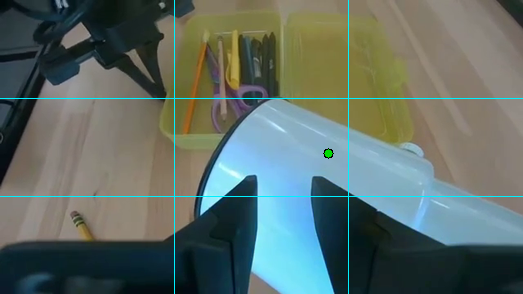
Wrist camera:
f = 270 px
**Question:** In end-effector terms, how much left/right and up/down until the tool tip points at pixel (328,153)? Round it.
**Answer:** 2 cm to the right; 1 cm up

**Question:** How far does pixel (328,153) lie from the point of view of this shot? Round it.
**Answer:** 13 cm

